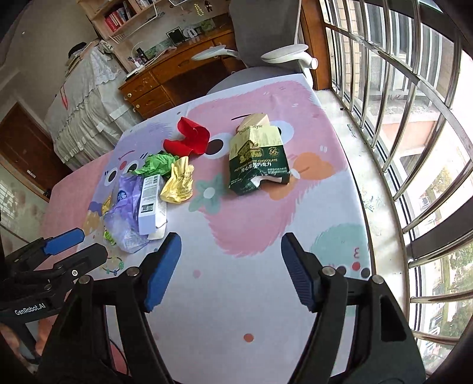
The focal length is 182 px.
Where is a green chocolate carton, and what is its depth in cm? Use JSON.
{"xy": [258, 161], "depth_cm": 25.1}
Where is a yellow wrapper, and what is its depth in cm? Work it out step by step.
Location: (178, 183)
Edge pixels: (172, 203), (189, 162)
Apparent size = sqrt((189 - 172)**2 + (203 - 162)**2) = 44 px
True size ~ 7.7 cm
Distance from the camera = focal length * true size / apparent size = 182 * 7.7 / 44 = 31.9 cm
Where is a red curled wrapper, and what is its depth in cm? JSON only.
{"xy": [189, 139], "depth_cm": 36.3}
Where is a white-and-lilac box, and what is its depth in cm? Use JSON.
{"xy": [150, 204], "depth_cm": 28.8}
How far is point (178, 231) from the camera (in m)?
0.28
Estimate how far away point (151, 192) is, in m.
0.30
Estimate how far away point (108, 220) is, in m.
0.25
